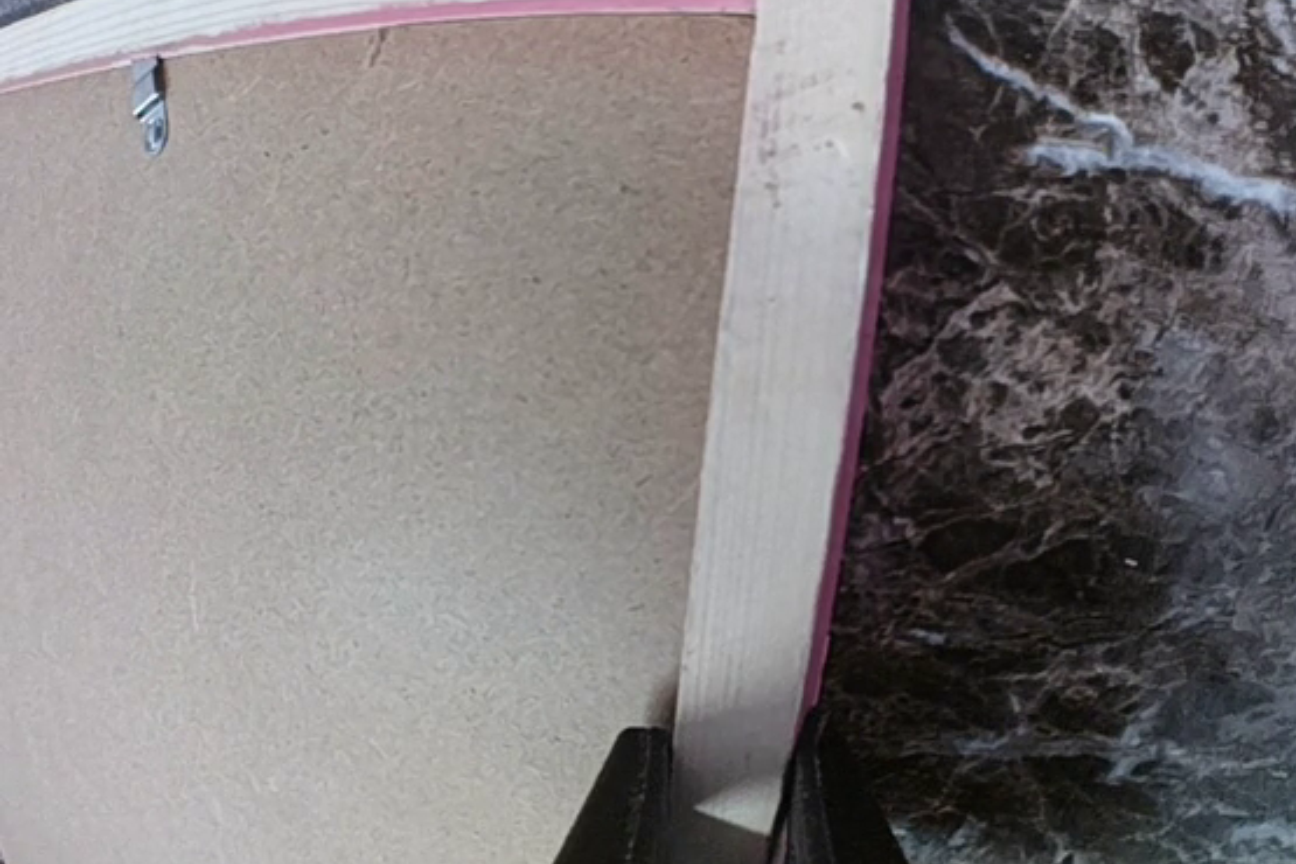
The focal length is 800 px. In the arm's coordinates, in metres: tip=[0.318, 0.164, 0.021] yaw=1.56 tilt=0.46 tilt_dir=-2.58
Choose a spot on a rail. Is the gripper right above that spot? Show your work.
Rail: pixel (783, 260)
Going straight down, the gripper lands at: (743, 733)
Error right in the picture ~ 0.007 m
Error up in the picture ~ 0.062 m
Picture right, in the arm's axes = (cos(yaw), sin(yaw)) = (cos(1.56), sin(1.56)) = (0.011, 1.000)
Picture up, in the arm's axes = (-sin(yaw), cos(yaw)) = (-1.000, 0.011)
Move = error right * picture right + error up * picture up = 0.007 * (0.011, 1.000) + 0.062 * (-1.000, 0.011) = (-0.062, 0.008) m
Goal = tip + move = (0.318, 0.164) + (-0.062, 0.008) = (0.256, 0.172) m
Length of the move = sqrt((-0.062)**2 + 0.008**2) = 0.063 m
Lined up (within 0.02 m)? 0.063 >= 0.02, so no
